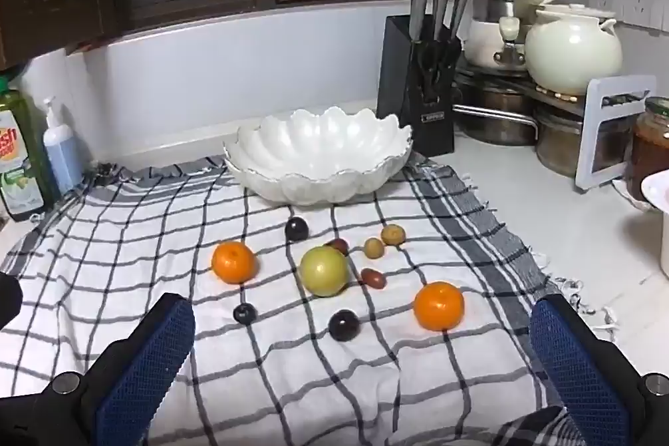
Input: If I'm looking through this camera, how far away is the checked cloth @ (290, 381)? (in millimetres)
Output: about 293 millimetres
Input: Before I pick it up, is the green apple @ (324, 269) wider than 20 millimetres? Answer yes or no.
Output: yes
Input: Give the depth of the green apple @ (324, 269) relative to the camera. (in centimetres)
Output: about 37.5 centimetres
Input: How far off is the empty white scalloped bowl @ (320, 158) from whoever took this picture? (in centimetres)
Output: about 68.0 centimetres
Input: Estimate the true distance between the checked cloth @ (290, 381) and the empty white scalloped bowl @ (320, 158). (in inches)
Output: about 17.0 inches
